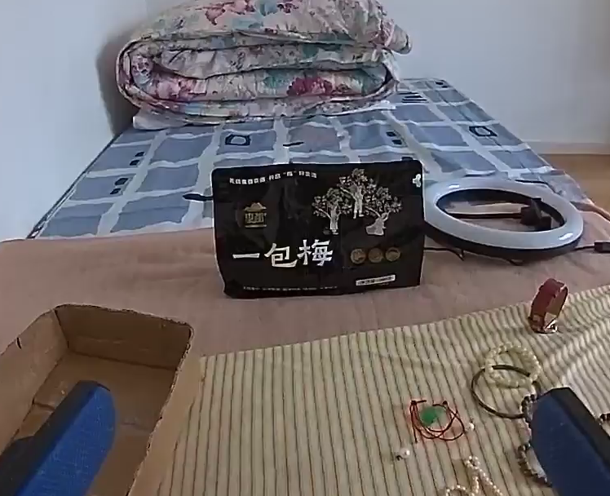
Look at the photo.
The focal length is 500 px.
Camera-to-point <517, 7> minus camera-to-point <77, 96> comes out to 0.55 m.
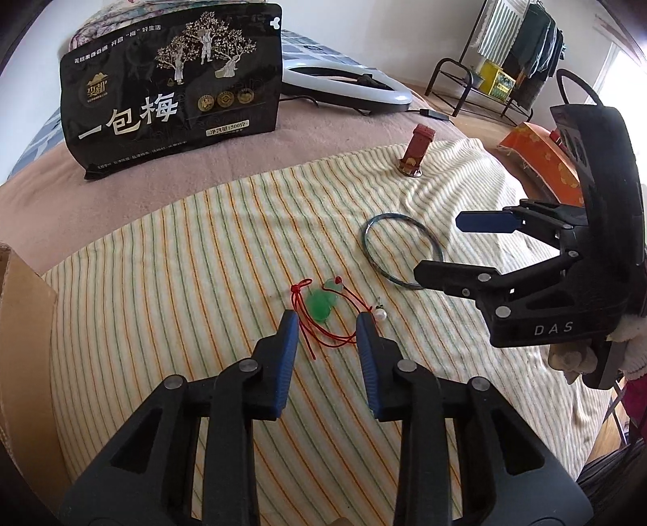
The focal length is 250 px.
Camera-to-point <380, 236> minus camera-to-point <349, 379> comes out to 0.06 m.
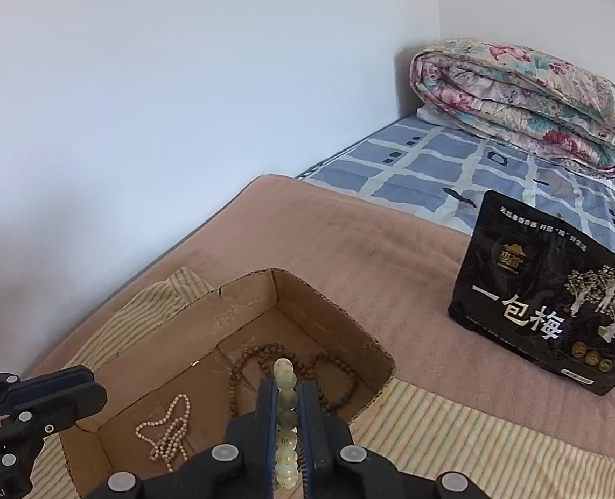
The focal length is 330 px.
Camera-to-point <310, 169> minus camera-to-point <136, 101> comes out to 0.35 m.
